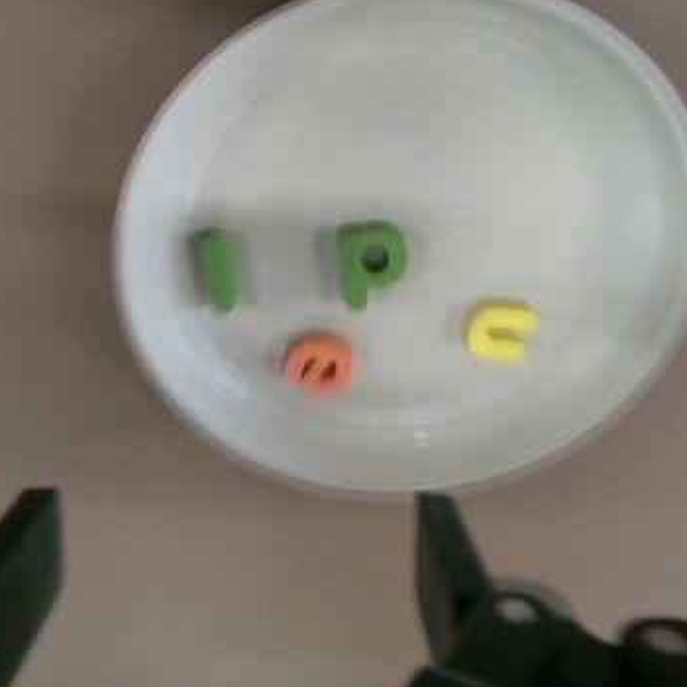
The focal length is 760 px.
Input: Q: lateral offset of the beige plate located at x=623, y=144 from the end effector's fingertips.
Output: 12.3 centimeters right to line up with the beige plate located at x=623, y=144.
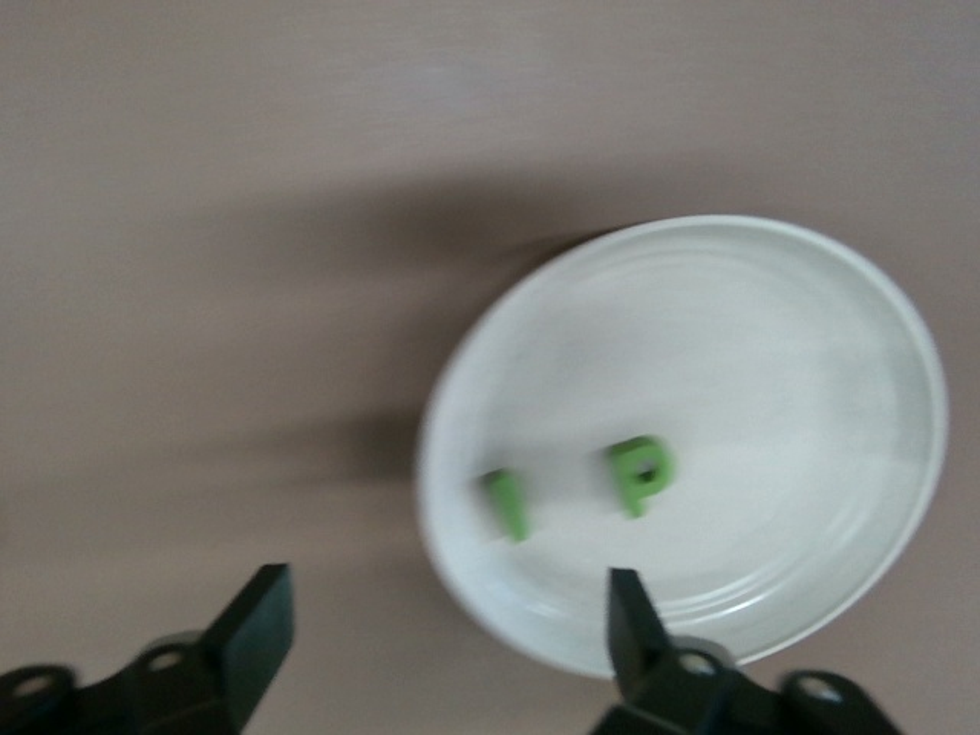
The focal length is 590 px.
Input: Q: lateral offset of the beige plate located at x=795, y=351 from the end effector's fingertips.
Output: 12.8 centimeters right to line up with the beige plate located at x=795, y=351.
